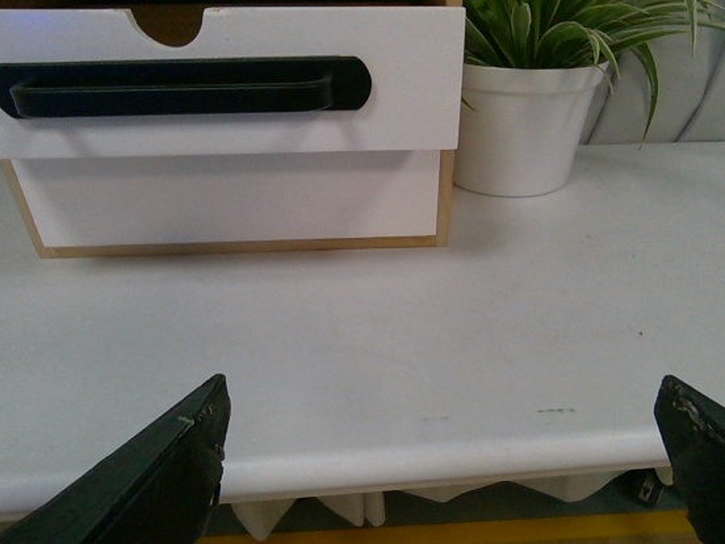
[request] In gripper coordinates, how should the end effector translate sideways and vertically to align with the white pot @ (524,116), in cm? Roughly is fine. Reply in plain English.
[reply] In the gripper's own frame, pointing the fingers straight at the white pot @ (524,116) calls for a shift of 12 cm right and 5 cm down.
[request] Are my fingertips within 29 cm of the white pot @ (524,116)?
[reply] nope
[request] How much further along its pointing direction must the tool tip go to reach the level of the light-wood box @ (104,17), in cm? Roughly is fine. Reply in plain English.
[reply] Counting only the direction the gripper points, the light-wood box @ (104,17) is ahead of the jaw tips by 24 cm.
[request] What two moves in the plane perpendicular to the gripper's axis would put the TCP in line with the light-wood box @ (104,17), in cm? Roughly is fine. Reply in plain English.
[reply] In the tool frame, pointing the fingers straight at the light-wood box @ (104,17) calls for a shift of 17 cm left and 5 cm up.
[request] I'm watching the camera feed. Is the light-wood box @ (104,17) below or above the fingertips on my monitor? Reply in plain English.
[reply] In the picture, the light-wood box @ (104,17) is above the fingertips.
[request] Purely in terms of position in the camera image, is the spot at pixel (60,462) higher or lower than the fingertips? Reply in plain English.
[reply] The spot at pixel (60,462) is lower in the camera image.
